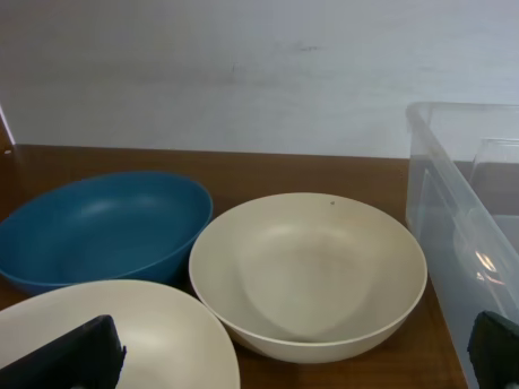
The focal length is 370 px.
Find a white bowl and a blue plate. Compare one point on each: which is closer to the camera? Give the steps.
White bowl: pixel (306, 266), depth ≈ 37.1 cm
Blue plate: pixel (113, 226), depth ≈ 42.6 cm
Compare the depths: 37.1 < 42.6
Answer: white bowl
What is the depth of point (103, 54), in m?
0.568
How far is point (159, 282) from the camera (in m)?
0.324
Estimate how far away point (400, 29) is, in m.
0.523
